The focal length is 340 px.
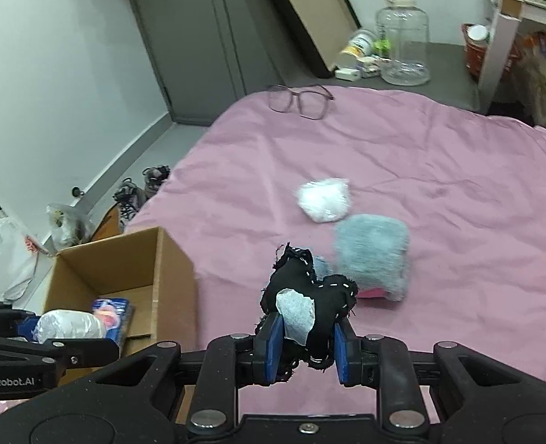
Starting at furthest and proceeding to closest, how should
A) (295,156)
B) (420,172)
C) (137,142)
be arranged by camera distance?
(137,142) > (295,156) > (420,172)

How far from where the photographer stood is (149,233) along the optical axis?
0.34 meters

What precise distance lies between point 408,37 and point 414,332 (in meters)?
0.63

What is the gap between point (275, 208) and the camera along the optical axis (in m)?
0.46

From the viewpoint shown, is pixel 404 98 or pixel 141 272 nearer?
pixel 141 272

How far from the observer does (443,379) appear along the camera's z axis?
2.84 inches

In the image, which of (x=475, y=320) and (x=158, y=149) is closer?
(x=475, y=320)

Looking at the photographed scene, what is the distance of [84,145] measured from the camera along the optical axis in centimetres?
130.4

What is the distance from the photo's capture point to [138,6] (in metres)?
1.27

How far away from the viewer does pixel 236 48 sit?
4.101 feet

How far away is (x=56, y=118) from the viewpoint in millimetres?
1145

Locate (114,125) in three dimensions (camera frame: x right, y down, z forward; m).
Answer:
(-0.748, -0.452, 1.419)

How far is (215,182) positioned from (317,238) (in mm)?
200

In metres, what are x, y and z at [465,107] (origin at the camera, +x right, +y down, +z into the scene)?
(0.386, -0.242, 0.586)

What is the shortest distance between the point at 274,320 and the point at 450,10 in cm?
107.2

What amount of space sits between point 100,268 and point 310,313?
336 millimetres

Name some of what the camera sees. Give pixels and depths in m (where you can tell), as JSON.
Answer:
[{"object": "white bag", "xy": [5, 258]}, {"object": "black stitched fabric toy", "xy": [322, 299], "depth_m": 0.135}, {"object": "pink bedspread", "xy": [480, 213], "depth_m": 0.369}]

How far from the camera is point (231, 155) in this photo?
0.55 metres
